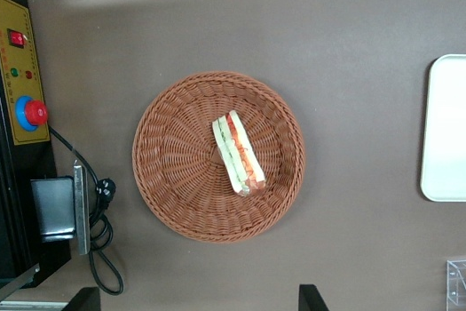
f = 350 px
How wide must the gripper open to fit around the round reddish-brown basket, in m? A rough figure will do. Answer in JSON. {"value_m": 0.29}
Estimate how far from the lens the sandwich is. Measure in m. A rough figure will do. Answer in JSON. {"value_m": 0.54}
